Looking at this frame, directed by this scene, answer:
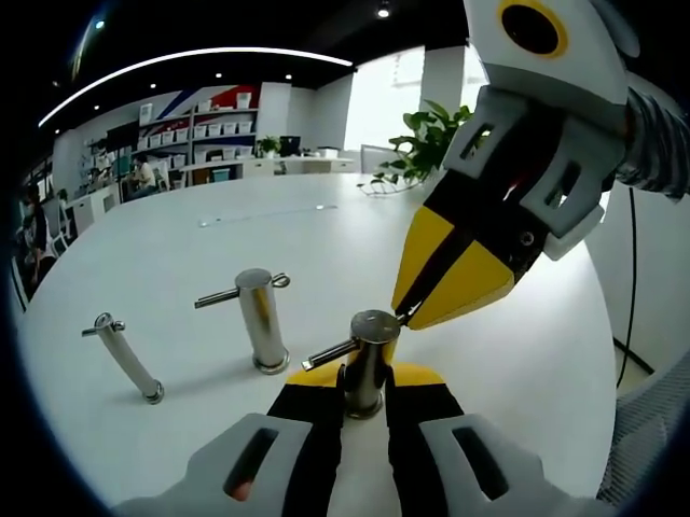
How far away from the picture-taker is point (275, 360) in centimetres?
12.3

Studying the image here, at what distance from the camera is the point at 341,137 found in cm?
414.9

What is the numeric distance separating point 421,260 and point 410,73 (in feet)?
12.511

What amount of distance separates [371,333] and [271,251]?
8.91 inches

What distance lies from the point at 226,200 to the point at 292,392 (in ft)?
1.866

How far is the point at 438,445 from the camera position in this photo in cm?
4.5

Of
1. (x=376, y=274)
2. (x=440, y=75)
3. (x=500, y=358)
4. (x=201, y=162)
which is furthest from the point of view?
(x=201, y=162)

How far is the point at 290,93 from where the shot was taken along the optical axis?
421.4cm

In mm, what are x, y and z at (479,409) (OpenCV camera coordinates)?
(77, 94, 110)

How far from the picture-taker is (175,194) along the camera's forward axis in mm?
594

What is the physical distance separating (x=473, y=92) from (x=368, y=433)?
119.57 inches

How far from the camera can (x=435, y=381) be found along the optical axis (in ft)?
0.266

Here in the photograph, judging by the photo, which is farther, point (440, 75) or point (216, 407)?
point (440, 75)

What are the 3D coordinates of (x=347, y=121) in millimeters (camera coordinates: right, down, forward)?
(-236, -2828, 3881)

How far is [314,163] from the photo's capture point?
3.398 metres

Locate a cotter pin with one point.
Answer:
[326, 353]

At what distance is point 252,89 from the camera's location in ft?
12.160

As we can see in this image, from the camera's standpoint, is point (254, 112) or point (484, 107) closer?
point (484, 107)
